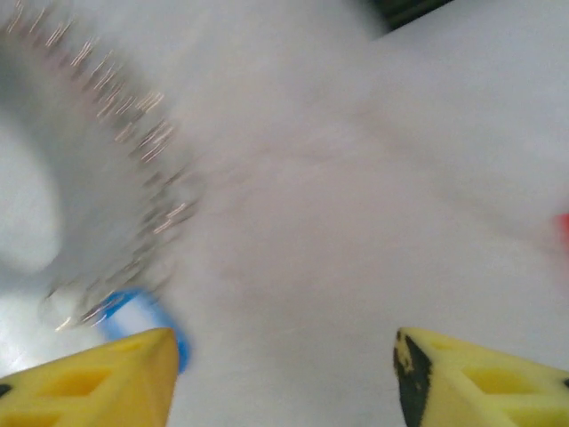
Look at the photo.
> Tell me how much farther the gripper must advance to line up with the blue key @ x=142, y=312.
(A) 66 mm
(B) 132 mm
(A) 66 mm
> So if I just push forward from here, do I pass within 40 mm of the blue key @ x=142, y=312?
(A) Yes
(B) No
(B) No
